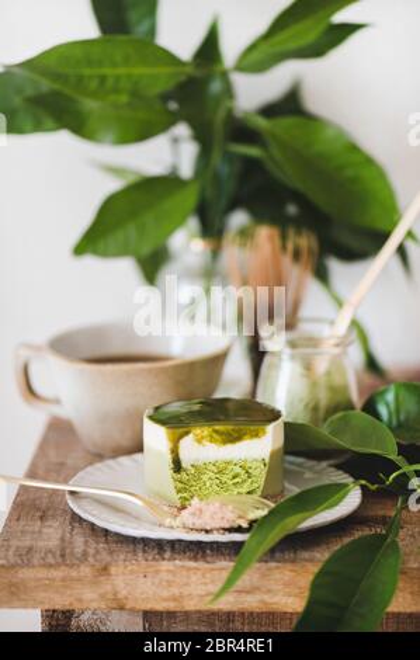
I'd like the distance from the camera to the white ceramic plate. In centimeters, please.
Answer:
Somewhere near 82.5 centimetres.
i need the depth for the large green leaf at (108, 68)
In centimeters, please.
Answer:
Close to 102.2 centimetres.
What's nearer the camera in this picture, the glass jar at (309, 374) or the bamboo matcha whisk?
Answer:
That would be the glass jar.
